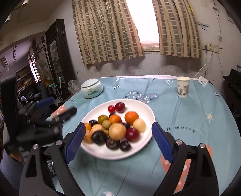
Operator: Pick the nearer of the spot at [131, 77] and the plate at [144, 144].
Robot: The plate at [144, 144] is the nearer one.
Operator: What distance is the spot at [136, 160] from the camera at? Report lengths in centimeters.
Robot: Roughly 18.9 cm.
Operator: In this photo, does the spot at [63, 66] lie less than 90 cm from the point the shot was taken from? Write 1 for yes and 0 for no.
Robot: 0
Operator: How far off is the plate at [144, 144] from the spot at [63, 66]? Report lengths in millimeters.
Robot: Close to 1663 mm.
